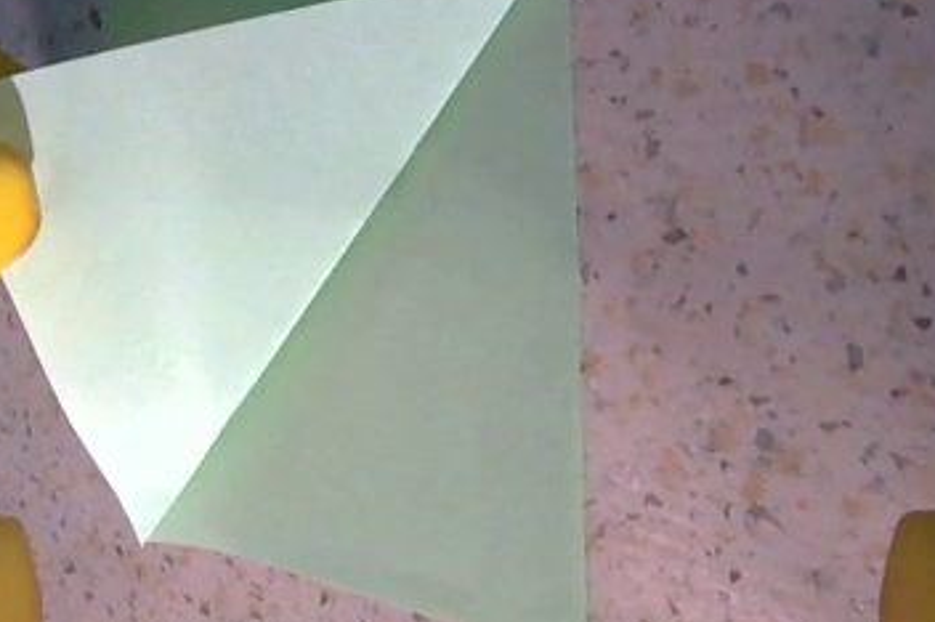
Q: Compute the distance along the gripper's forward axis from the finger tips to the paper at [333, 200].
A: 8.0 cm
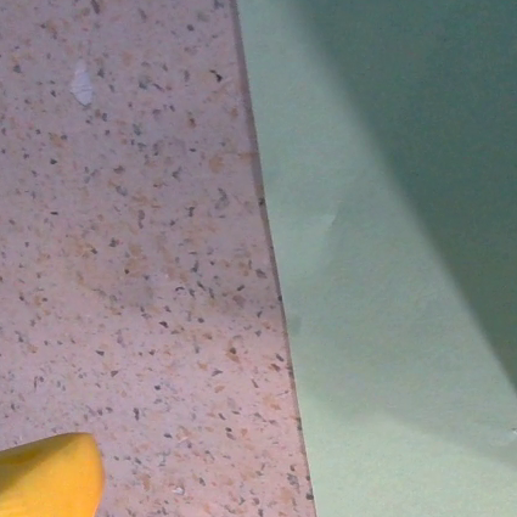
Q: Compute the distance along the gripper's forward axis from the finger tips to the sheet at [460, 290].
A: 1.6 cm
